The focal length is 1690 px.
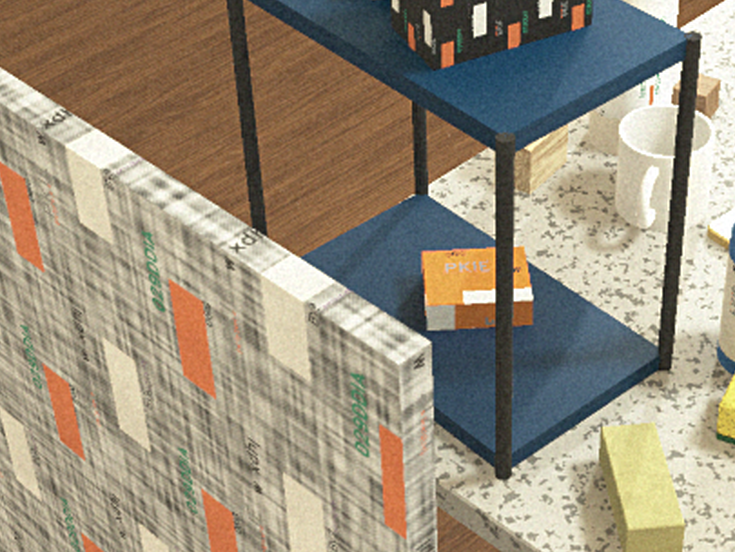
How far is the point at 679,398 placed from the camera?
1.34m

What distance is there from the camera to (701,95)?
1.61 m

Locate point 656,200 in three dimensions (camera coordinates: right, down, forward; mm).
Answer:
(255, -66, 1483)

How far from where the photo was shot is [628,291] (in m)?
1.44

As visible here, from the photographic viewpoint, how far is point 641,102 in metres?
1.55

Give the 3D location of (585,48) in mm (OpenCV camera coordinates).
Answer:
(151, -158, 1163)

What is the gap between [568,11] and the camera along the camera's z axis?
1.17 metres

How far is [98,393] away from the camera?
990 mm

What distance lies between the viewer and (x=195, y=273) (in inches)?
32.48

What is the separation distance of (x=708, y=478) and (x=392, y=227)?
38.3 centimetres

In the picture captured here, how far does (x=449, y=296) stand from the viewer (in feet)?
4.52

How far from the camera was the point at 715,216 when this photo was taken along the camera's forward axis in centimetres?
151.6

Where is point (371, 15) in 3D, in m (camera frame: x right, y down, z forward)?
(0.003, -0.187, 1.210)
